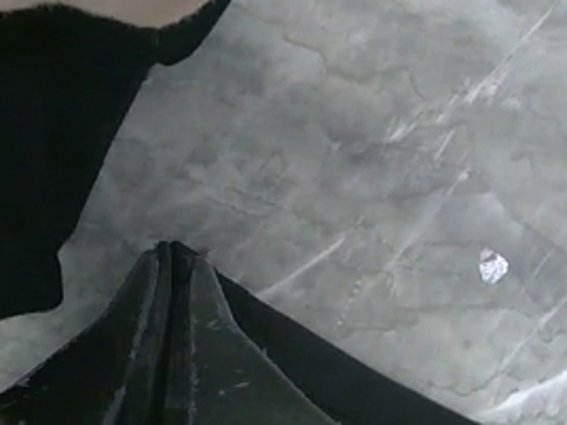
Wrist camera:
distance from camera to the spot at pixel <318, 362> (centimeters) = 16.6
direct distance the spot at pixel <328, 89>–the spot at pixel <369, 108> (centimeters) = 0.9
camera depth of the spot at pixel <369, 108> (centimeters) = 15.9
less depth (the spot at pixel <328, 89> vs the spot at pixel <127, 423>) = spot at pixel <127, 423>
